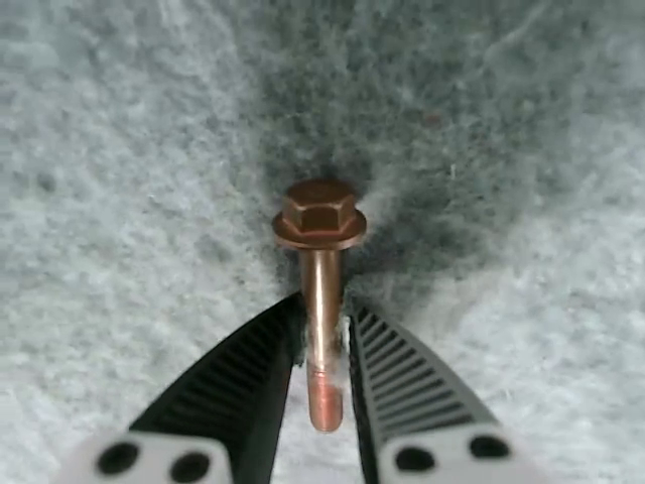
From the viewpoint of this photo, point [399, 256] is 12.2cm away.
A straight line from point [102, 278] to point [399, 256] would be 9.2cm long.
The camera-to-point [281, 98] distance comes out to 10.9cm.
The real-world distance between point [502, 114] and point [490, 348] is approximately 6.6cm.
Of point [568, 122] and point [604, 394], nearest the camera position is point [568, 122].
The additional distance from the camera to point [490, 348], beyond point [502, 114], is 2.8cm.
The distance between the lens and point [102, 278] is 14.3cm.
